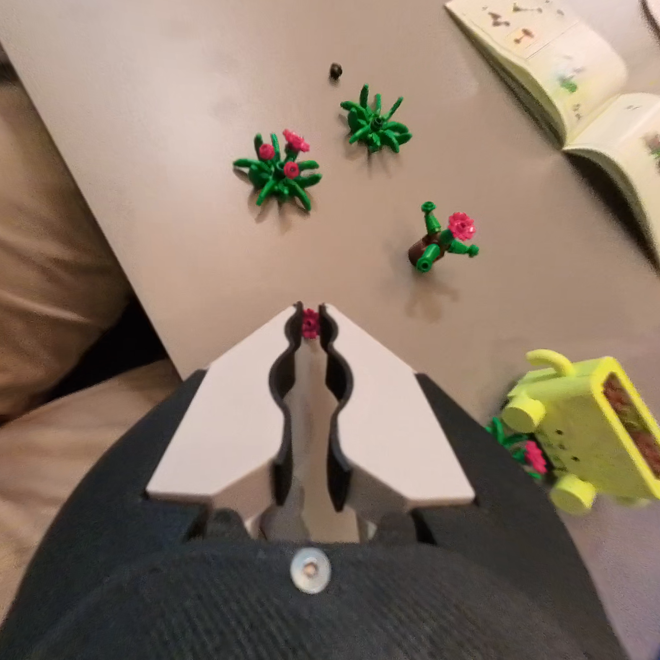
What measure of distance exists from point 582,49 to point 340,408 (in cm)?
35.9

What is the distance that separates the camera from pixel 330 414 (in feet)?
0.550

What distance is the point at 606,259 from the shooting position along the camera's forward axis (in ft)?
0.836

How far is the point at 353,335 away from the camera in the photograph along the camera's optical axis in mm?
112

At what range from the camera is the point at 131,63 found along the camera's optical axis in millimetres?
172

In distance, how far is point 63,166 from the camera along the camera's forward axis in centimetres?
21.0

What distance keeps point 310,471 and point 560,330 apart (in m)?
0.184

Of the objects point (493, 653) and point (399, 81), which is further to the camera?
point (399, 81)

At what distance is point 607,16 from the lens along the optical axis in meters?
0.324

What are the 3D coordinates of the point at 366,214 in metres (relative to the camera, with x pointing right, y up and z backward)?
(0.020, 0.067, -0.199)

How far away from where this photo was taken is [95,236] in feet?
0.743

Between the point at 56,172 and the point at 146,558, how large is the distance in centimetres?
25.3

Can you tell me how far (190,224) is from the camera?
0.541 ft

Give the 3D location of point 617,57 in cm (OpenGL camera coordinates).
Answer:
(22.9, 21.8, -28.8)

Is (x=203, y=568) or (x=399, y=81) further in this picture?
(x=399, y=81)

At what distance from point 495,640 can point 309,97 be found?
241mm

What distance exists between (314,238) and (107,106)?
120 millimetres

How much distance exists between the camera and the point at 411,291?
19.8 cm

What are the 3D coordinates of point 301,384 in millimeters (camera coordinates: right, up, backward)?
(-15, -27, -166)

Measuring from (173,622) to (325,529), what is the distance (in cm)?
12.6
